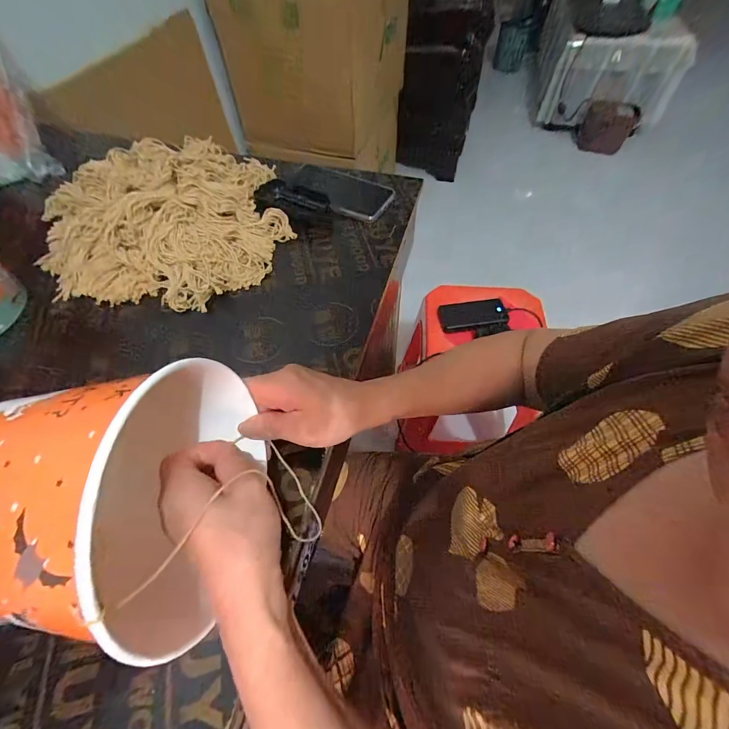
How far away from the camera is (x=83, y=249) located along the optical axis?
0.426 metres

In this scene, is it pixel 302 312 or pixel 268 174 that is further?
pixel 268 174

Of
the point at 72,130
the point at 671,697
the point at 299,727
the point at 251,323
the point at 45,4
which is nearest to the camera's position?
the point at 671,697

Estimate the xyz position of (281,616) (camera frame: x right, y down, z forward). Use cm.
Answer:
(-4.8, 14.5, 19.3)

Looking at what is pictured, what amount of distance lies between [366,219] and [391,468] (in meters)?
0.364

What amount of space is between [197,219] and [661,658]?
0.532m

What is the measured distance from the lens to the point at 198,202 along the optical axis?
436mm

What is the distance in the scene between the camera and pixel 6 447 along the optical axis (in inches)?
6.56

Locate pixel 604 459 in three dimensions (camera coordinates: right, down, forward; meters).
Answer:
(0.146, 0.058, 0.205)

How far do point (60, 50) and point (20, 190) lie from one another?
0.702 feet

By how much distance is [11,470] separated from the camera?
15.8cm

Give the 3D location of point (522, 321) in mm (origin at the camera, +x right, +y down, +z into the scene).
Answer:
(377, -103, 804)

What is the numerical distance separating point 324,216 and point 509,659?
1.638 ft

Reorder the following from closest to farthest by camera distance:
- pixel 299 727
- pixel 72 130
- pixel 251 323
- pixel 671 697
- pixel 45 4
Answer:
pixel 671 697
pixel 299 727
pixel 251 323
pixel 45 4
pixel 72 130

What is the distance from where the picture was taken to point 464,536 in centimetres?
28.2

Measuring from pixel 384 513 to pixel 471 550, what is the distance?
238mm

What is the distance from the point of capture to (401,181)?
536 millimetres

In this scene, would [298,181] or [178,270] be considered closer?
[178,270]

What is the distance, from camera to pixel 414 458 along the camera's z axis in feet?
1.641

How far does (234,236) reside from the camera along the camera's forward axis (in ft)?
1.409

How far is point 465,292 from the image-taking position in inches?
34.92

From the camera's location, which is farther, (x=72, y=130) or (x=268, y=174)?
(x=72, y=130)

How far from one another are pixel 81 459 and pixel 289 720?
17.7 centimetres
